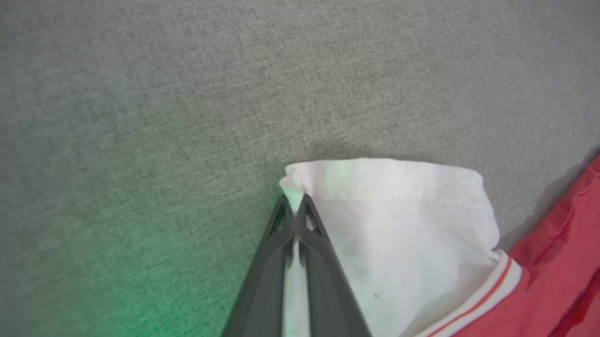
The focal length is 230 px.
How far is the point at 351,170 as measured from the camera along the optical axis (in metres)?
0.117

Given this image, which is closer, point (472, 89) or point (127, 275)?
point (127, 275)

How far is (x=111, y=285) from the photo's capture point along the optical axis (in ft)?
0.296

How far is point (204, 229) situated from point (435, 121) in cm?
14.3

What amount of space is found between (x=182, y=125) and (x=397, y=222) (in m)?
0.119

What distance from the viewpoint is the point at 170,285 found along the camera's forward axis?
97 mm

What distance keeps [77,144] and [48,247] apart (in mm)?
41

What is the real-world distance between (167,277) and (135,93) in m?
0.080

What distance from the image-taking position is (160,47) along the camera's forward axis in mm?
99

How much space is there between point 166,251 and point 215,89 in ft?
0.243

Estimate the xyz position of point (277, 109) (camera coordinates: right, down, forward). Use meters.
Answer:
(-0.011, -0.025, 0.112)

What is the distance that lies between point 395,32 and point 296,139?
92 mm

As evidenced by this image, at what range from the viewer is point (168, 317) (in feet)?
0.320

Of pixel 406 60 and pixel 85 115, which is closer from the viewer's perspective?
pixel 85 115

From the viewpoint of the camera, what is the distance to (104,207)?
0.090 metres

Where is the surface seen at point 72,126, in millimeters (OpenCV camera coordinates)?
(-91, -14, 88)

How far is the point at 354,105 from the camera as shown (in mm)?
125

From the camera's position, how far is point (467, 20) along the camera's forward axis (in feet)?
0.521

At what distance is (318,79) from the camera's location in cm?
11.9

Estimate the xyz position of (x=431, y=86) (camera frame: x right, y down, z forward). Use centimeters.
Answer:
(8.2, -4.6, 14.2)

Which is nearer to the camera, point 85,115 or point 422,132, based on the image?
point 85,115
